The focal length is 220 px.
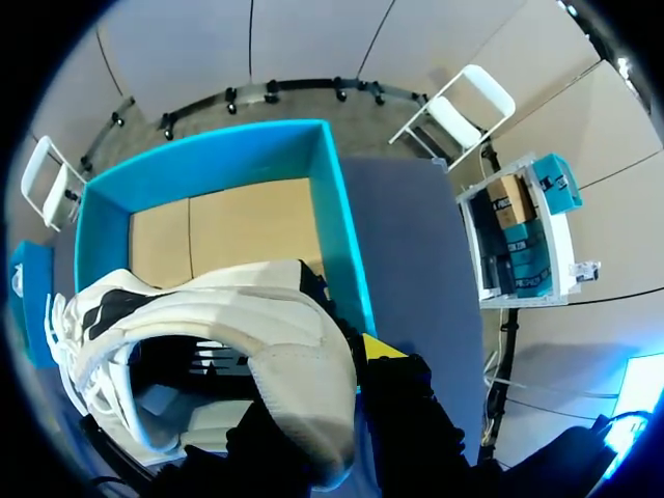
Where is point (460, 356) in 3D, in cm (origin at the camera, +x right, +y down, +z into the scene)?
(23.7, 21.1, 37.7)

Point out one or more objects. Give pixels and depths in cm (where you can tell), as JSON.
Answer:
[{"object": "box", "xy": [342, 228], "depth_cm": 21.7}, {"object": "shoe", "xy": [229, 311]}]

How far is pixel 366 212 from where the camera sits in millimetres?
374

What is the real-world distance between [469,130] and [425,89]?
827 millimetres

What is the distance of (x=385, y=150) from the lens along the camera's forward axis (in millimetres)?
1382

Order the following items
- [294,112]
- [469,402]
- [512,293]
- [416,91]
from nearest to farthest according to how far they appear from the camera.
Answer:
[469,402], [512,293], [294,112], [416,91]

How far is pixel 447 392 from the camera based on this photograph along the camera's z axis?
1.164 feet

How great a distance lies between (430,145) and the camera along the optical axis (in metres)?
1.522

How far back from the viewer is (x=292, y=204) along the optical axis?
1.097 ft

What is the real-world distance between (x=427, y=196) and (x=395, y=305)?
0.231 metres

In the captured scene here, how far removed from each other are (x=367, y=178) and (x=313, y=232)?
0.148m

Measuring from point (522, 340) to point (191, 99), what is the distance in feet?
10.071

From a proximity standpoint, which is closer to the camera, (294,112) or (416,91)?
(294,112)

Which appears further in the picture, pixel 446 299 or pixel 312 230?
pixel 446 299

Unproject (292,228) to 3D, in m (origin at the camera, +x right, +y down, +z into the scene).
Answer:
(-0.084, -0.041, 0.328)

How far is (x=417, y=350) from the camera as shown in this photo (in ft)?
1.160

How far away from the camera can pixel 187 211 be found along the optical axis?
283 mm

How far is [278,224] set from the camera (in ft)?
1.061
